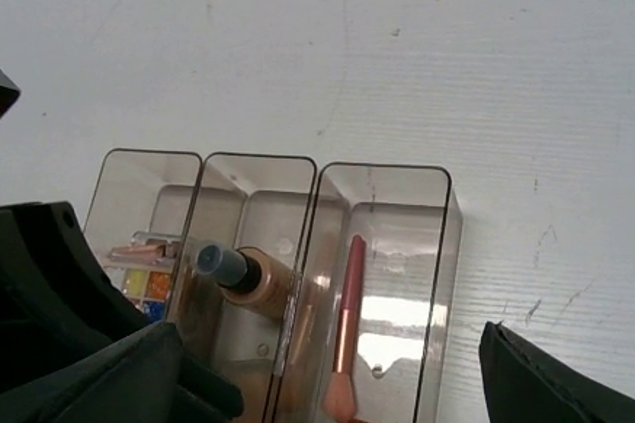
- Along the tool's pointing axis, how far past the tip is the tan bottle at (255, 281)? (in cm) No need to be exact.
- Around 12 cm to go.
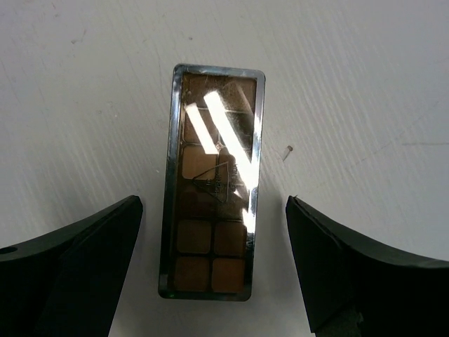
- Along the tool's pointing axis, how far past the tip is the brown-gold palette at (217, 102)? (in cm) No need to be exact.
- Around 5 cm to go.
